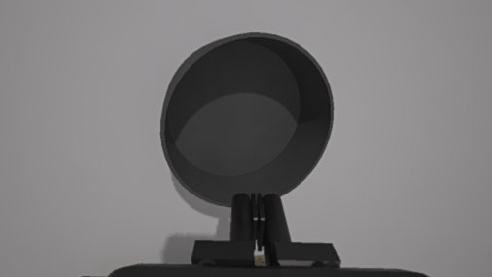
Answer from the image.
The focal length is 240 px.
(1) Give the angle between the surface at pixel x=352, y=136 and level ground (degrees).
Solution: 0
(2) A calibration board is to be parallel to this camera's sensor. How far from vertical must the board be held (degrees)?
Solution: 63
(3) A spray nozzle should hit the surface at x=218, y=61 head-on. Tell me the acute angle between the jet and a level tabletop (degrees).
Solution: 90
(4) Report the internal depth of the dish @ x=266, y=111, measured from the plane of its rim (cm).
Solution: 3
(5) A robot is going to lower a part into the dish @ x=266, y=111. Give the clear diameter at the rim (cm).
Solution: 10
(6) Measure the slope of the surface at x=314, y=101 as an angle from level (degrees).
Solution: 88
